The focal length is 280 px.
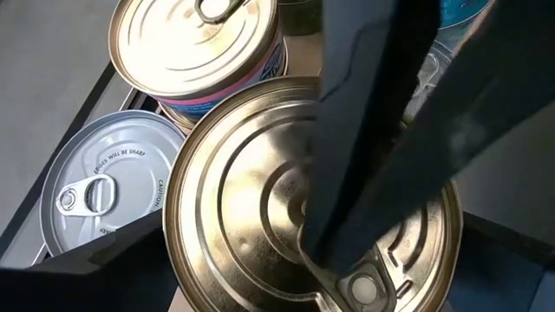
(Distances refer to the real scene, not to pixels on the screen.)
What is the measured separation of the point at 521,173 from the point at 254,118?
22.2 centimetres

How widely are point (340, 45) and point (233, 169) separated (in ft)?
0.14

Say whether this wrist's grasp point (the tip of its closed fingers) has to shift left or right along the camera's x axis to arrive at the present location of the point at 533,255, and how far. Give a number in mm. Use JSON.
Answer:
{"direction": "right", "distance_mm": 46}

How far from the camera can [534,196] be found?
19.8cm

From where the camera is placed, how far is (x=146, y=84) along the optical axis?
0.12m

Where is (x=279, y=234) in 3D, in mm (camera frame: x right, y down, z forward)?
(0, 19, 72)

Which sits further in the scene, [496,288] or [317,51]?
[317,51]

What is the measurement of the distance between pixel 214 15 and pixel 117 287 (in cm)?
11.2

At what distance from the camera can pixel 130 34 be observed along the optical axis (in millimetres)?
131

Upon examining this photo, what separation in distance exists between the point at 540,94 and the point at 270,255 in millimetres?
60

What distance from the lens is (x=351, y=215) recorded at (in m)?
0.06

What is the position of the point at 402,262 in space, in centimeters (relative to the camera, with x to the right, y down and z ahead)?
(3.1, 2.6, 7.0)

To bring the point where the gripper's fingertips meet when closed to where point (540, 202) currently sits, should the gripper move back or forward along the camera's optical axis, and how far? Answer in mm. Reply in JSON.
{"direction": "forward", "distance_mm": 87}

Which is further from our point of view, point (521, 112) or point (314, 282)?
point (314, 282)

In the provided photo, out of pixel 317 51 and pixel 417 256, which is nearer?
pixel 417 256

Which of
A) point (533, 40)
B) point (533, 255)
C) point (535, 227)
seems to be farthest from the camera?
point (535, 227)

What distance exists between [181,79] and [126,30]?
0.04m

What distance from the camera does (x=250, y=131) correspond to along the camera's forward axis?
8.1 cm

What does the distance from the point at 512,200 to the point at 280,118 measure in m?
0.21

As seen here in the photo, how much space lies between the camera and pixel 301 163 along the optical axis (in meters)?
0.08

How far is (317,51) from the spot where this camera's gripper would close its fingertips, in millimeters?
135

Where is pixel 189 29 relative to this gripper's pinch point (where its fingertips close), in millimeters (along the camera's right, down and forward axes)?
(-51, -78, 17)

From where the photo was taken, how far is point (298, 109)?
0.08 meters

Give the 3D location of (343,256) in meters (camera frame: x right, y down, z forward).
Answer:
(0.014, 0.022, 0.063)

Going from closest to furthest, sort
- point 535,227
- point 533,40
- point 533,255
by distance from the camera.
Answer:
point 533,40, point 533,255, point 535,227

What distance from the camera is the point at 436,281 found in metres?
0.07

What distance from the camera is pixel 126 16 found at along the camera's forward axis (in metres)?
0.13
